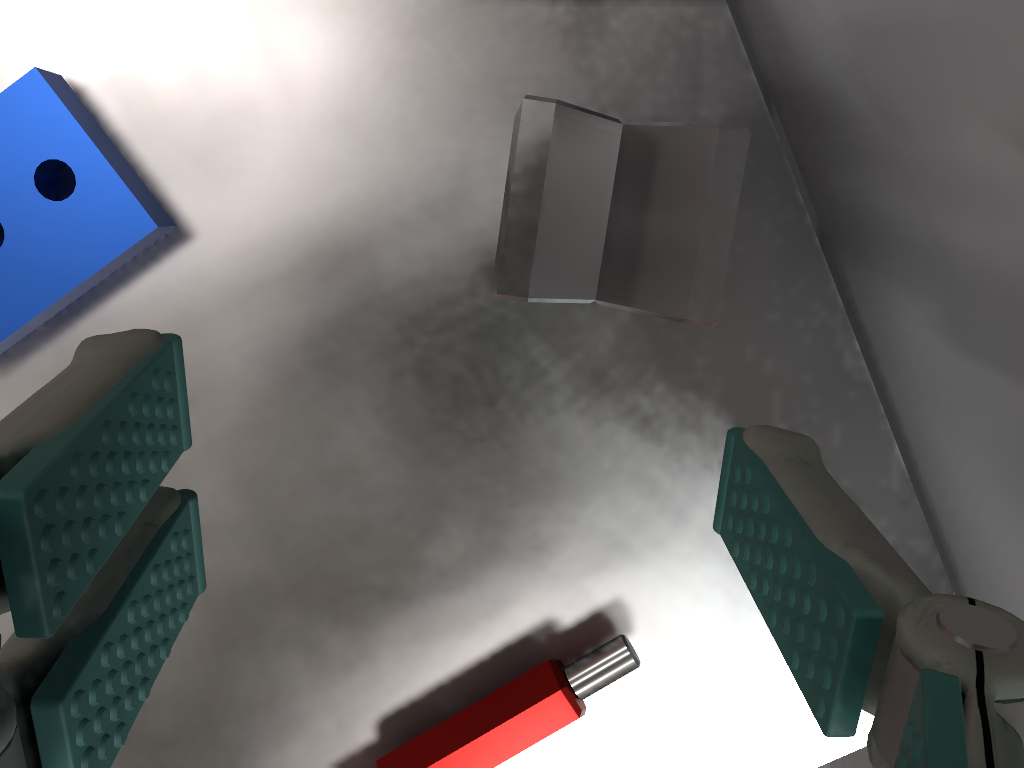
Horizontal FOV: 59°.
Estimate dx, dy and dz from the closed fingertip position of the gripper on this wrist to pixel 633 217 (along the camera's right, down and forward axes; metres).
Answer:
(0.036, -0.058, 0.081)

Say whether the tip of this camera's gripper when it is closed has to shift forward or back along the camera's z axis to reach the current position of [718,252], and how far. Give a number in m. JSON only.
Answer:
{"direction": "forward", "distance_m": 0.069}

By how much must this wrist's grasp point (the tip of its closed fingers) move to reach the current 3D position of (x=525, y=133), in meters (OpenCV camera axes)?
(0.010, -0.073, 0.063)

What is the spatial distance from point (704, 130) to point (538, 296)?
51 millimetres

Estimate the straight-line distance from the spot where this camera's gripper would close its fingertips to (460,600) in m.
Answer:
0.132

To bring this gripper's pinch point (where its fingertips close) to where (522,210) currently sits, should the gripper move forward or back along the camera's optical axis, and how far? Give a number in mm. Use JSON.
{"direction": "forward", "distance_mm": 66}

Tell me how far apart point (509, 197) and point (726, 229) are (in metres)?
0.049

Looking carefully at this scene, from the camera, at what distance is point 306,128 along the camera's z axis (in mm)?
230

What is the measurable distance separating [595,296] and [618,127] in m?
0.040

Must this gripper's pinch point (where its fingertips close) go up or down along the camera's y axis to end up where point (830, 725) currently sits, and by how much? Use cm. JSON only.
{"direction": "down", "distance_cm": 2.1}

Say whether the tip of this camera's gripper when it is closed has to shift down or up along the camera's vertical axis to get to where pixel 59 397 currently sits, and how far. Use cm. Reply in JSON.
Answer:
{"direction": "up", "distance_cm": 1.7}

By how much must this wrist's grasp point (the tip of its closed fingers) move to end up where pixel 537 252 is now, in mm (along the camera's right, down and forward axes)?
(13, -48, 68)

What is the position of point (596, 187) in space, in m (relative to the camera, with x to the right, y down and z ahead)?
(0.020, -0.046, 0.211)

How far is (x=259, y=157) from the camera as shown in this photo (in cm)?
23.1

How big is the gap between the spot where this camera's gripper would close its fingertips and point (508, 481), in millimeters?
119

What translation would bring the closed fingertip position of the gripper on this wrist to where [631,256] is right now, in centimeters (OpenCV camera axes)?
(3.6, -4.9, 8.2)

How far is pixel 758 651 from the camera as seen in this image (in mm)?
263

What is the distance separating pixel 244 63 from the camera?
22.6 centimetres

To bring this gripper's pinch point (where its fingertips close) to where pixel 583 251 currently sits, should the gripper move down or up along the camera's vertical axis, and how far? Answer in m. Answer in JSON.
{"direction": "up", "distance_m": 0.050}

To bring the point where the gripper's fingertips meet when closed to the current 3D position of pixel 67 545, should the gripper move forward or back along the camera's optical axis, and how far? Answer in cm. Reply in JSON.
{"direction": "back", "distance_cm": 3.4}
